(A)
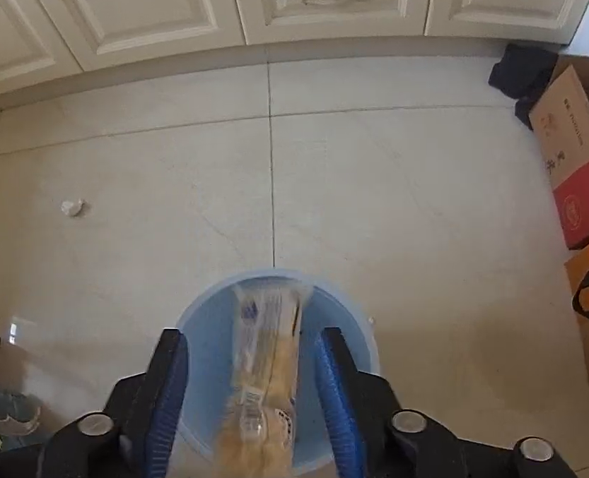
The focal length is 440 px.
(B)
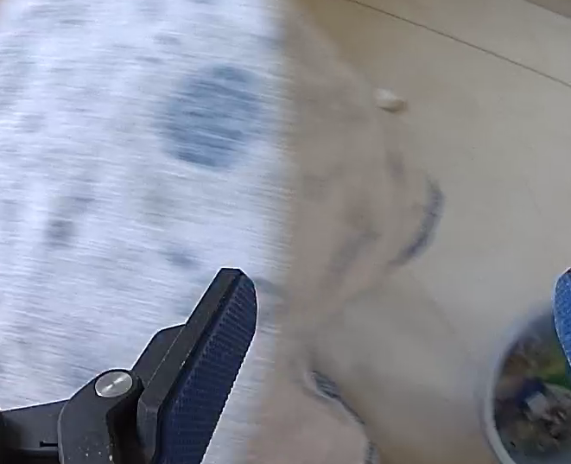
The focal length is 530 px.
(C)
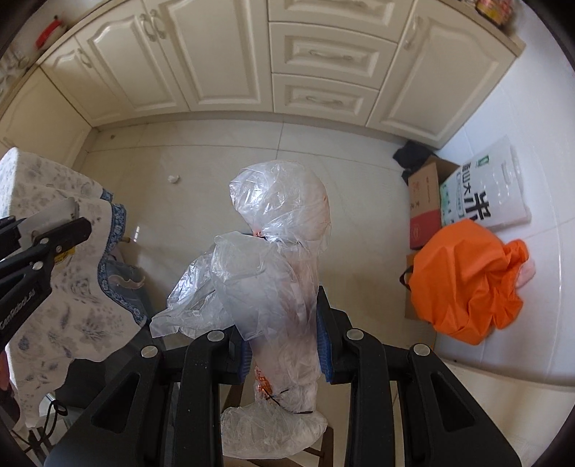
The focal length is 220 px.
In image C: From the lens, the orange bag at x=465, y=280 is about forty-one centimetres away.
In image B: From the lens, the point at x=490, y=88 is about eighty-nine centimetres away.
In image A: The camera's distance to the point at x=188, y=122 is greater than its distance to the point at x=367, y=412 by eighty-three centimetres.
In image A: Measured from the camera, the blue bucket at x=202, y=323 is fifty-two centimetres away.
